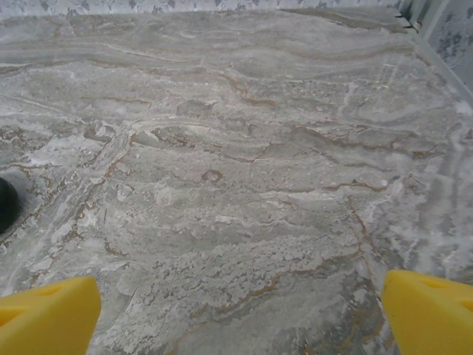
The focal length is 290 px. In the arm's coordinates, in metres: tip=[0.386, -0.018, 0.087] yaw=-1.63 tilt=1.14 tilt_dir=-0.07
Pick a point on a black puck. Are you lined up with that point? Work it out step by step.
Black puck: at (9, 195)
Spot straight below the gripper: (238, 333)
Offset right in the picture ≈ -0.148 m
Offset up in the picture ≈ 0.076 m
Picture right, in the arm's axes = (cos(yaw), sin(yaw)) = (cos(-1.63), sin(-1.63)) = (-0.059, -0.998)
Picture up, in the arm's axes = (-sin(yaw), cos(yaw)) = (0.998, -0.059)
Move = offset right × picture right + offset up × picture up = -0.148 × (-0.059, -0.998) + 0.076 × (0.998, -0.059) = (0.085, 0.143) m
New position = tip + move = (0.386, -0.018) + (0.085, 0.143) = (0.471, 0.125) m
Distance to move = √(0.085² + 0.143²) = 0.166 m
Lined up (within 0.02 m)? 0.166 ≥ 0.02, so no
